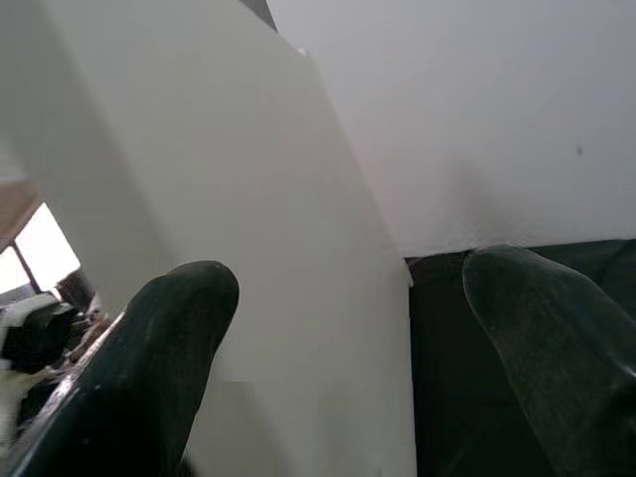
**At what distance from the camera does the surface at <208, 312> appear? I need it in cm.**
8.4 cm

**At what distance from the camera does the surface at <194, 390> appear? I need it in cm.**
7.7 cm

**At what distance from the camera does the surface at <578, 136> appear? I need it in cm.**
50.7 cm

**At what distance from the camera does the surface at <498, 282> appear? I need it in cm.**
8.8 cm

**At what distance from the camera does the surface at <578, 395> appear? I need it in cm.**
6.3 cm

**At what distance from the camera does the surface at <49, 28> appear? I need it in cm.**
14.1 cm

